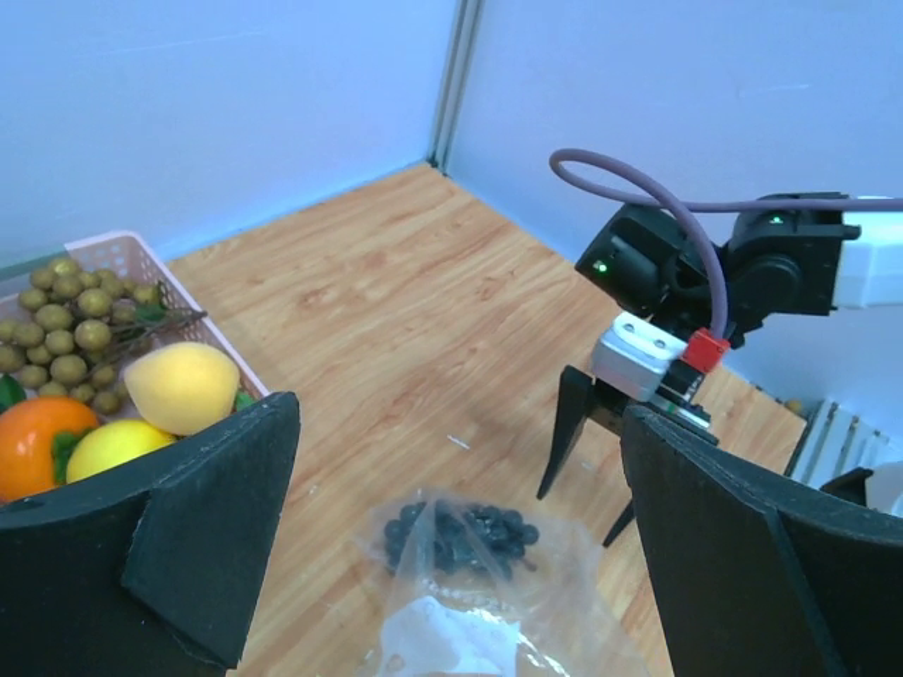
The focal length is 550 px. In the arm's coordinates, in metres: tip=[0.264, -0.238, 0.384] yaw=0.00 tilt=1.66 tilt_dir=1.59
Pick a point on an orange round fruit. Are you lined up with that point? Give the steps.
Orange round fruit: at (33, 422)
Spot straight below the gripper: below the image
Offset right in the image ~ -0.285 m
Offset up in the image ~ 0.155 m
Image right, in the arm's axes = (cos(yaw), sin(yaw)) = (cos(0.00), sin(0.00)) = (1.000, 0.000)
Image up, in the arm's axes = (-sin(yaw), cos(yaw)) = (0.000, 1.000)
Move = offset right * image right + offset up * image up = -0.285 * (1.000, 0.000) + 0.155 * (0.000, 1.000) = (-0.285, 0.155) m
Goal = tip + move = (0.264, -0.238) + (-0.285, 0.155) = (-0.021, -0.083) m
Length of the move = sqrt((-0.285)**2 + 0.155**2) = 0.324 m
Lined up (within 0.02 m)? 0.324 >= 0.02, so no
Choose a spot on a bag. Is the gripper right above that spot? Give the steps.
Bag: at (487, 584)
Spot straight below the gripper: below the image
Offset right in the image ~ 0.094 m
Offset up in the image ~ 0.102 m
Image right, in the arm's axes = (cos(yaw), sin(yaw)) = (cos(0.00), sin(0.00)) = (1.000, 0.000)
Image up, in the arm's axes = (-sin(yaw), cos(yaw)) = (0.000, 1.000)
Move = offset right * image right + offset up * image up = 0.094 * (1.000, 0.000) + 0.102 * (0.000, 1.000) = (0.094, 0.102) m
Goal = tip + move = (0.264, -0.238) + (0.094, 0.102) = (0.358, -0.136) m
Length of the move = sqrt(0.094**2 + 0.102**2) = 0.139 m
Lined up (within 0.02 m)? 0.139 >= 0.02, so no
